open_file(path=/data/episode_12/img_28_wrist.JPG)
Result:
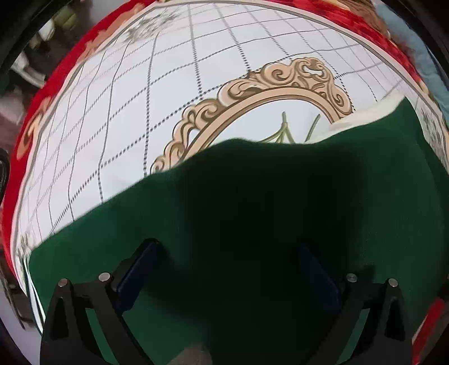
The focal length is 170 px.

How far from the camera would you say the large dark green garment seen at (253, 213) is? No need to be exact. Roughly 0.10 m.
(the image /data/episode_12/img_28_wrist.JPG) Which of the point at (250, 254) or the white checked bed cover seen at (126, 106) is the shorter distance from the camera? The point at (250, 254).
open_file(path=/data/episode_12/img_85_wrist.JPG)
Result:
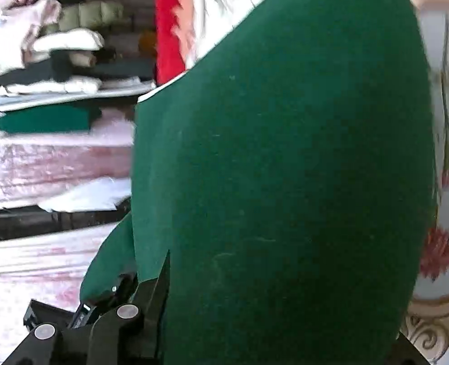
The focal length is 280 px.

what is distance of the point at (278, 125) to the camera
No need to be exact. Roughly 0.09 m.
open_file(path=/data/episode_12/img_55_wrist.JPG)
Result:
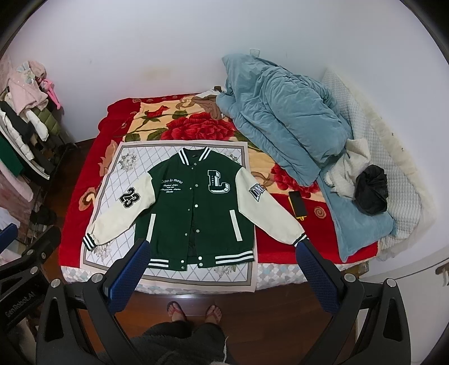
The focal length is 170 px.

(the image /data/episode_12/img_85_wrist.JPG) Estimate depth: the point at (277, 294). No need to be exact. Roughly 0.08 m.
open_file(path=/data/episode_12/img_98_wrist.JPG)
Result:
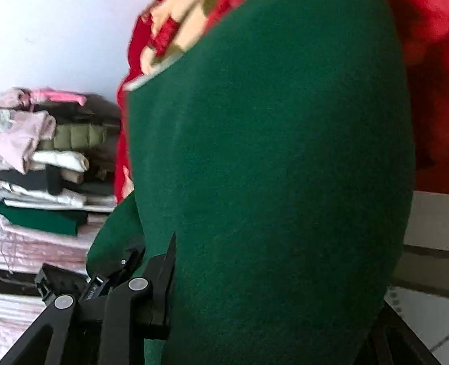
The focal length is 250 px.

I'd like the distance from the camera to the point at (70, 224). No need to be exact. Roughly 1.52 m.
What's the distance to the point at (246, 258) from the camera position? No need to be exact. Roughly 0.08 m.
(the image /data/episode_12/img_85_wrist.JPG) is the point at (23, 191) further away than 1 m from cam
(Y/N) Y.
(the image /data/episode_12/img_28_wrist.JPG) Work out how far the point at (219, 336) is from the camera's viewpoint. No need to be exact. Roughly 0.09 m.
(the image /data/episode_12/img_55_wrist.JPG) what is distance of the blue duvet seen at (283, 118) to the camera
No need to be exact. Roughly 0.96 m.
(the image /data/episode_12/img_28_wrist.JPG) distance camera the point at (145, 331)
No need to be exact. Roughly 0.09 m.
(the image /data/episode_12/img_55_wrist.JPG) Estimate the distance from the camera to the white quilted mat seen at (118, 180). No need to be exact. Roughly 0.95 m.
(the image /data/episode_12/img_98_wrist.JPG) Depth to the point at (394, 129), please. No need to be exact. Roughly 0.06 m.
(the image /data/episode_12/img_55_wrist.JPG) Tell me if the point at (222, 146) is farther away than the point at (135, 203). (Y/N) Y.
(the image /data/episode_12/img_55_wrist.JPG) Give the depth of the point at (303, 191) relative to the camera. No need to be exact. Roughly 0.99 m.
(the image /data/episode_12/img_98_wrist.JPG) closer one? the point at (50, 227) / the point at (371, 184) The point at (371, 184).
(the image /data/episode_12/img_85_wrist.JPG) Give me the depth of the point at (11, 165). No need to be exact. Roughly 1.46 m.
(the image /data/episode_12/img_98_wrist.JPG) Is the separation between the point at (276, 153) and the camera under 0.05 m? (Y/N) N.
